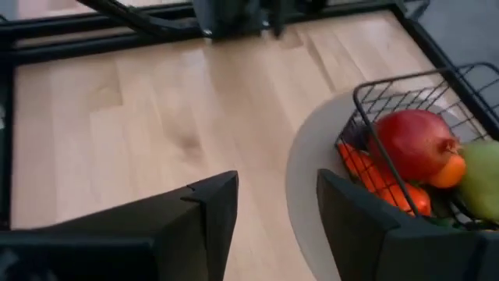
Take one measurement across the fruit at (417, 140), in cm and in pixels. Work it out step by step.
True span: about 7.5 cm
Endpoints: (397, 111), (438, 171)
Apparent span = sqrt((438 - 397)^2 + (171 - 111)^2) = 73 px
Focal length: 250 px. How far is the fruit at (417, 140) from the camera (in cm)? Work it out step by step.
Depth = focal length * true span / apparent span = 250 * 7.5 / 73 = 25.7 cm
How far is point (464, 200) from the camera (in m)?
0.32
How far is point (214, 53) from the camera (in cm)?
44.2
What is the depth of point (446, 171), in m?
0.29
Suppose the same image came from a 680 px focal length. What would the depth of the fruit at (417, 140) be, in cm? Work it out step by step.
Depth = focal length * true span / apparent span = 680 * 7.5 / 73 = 69.9 cm
